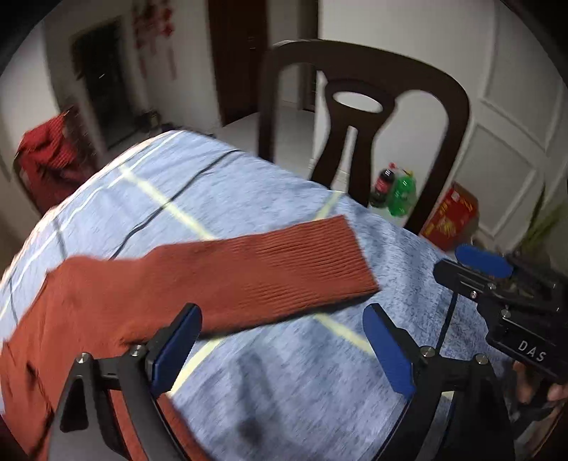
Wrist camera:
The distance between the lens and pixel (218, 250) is 0.18 m.
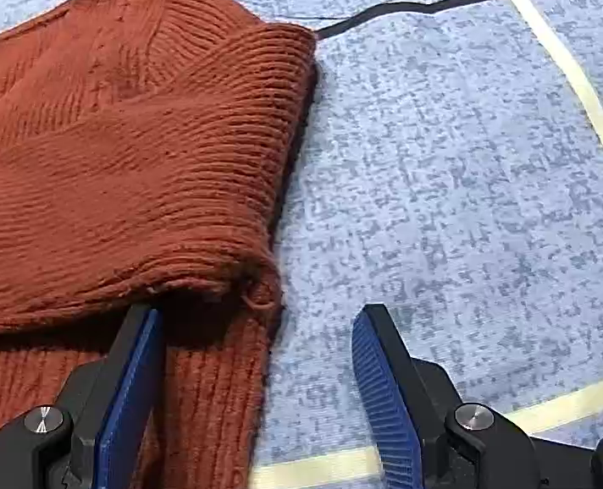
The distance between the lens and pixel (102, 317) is 0.14 m.
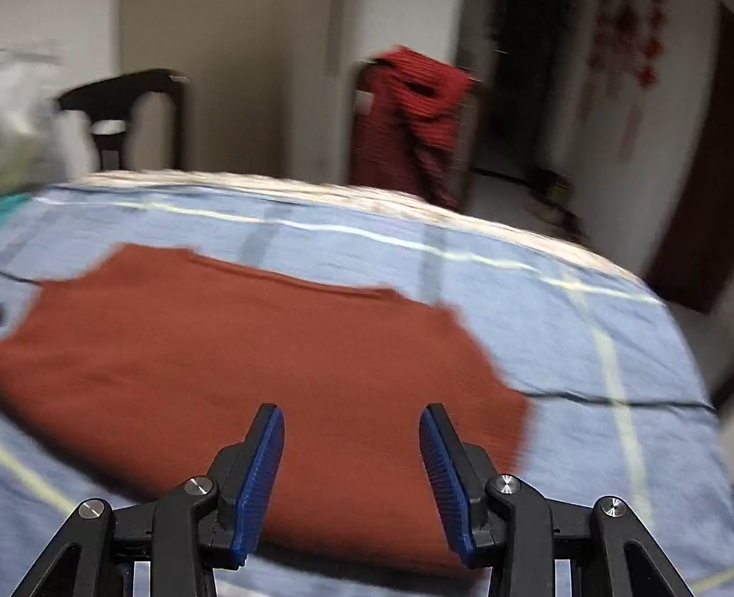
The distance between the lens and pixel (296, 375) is 0.23 m.
